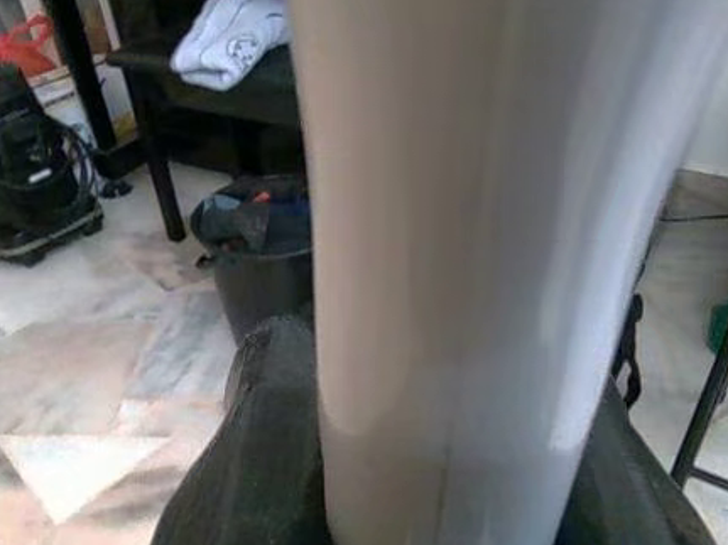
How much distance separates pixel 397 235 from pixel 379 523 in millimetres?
25

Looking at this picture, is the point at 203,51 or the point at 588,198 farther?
the point at 203,51

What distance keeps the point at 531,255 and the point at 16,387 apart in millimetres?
1303

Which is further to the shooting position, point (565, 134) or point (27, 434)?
point (27, 434)

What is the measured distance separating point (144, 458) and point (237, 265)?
333mm

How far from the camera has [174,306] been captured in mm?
1360

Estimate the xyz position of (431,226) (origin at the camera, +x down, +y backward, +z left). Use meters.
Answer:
(-0.004, -0.057, -0.006)

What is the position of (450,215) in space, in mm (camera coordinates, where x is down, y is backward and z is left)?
(-5, -57, -7)

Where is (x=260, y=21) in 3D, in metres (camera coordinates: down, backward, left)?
(-0.428, -1.190, 0.176)

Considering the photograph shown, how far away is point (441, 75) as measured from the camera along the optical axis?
5.4 cm

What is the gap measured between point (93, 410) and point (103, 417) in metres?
0.029

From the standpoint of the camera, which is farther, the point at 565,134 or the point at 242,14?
the point at 242,14

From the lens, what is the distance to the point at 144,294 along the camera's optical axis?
1.397m

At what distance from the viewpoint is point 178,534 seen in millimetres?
59

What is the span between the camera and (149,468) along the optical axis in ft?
3.342

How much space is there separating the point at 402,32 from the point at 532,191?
0.053 feet

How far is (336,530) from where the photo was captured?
2.42 inches

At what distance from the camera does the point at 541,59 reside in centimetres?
5.3

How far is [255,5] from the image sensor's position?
3.943 ft

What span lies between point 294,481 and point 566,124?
0.126ft

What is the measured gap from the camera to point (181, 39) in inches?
47.94
